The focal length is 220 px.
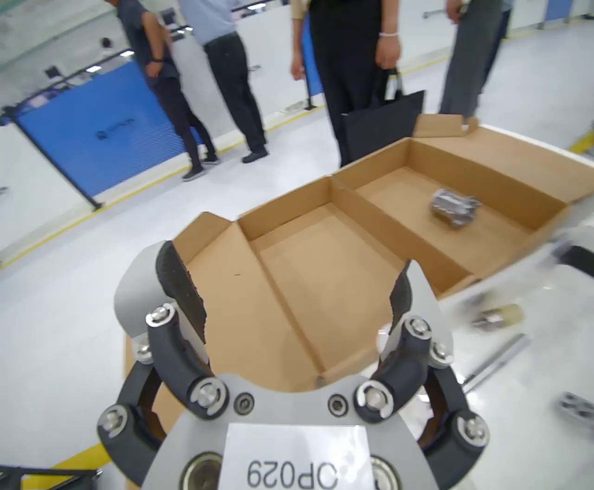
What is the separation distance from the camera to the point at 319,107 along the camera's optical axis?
2815 mm

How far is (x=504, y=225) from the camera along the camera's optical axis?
358mm

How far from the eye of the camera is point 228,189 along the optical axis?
2024 millimetres

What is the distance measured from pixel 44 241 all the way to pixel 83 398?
88.73 inches

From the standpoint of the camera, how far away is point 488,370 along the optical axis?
234 mm

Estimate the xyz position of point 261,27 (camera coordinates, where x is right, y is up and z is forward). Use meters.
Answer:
(-0.270, 2.189, 2.051)

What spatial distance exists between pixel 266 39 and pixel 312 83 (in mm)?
705

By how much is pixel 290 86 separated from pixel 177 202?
6.116 feet

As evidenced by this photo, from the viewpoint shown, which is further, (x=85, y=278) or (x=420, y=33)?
(x=420, y=33)

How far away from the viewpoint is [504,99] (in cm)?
191.2

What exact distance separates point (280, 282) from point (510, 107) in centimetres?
279.0

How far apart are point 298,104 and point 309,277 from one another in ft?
9.794

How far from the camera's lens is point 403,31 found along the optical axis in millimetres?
2636

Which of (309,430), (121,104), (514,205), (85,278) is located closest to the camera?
(309,430)

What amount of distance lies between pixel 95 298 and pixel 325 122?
269.8cm

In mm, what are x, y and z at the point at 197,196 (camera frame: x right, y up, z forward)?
(-858, 501, 2069)

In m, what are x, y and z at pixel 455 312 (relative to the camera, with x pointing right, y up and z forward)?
(0.177, -0.066, 0.229)

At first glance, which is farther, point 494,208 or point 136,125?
point 136,125

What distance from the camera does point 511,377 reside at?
0.736 ft

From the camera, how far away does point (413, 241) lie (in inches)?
12.60

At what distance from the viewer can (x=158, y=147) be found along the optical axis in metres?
2.468

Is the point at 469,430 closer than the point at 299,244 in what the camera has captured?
Yes

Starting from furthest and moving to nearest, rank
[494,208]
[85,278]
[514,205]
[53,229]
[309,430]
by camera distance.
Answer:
[53,229]
[85,278]
[494,208]
[514,205]
[309,430]
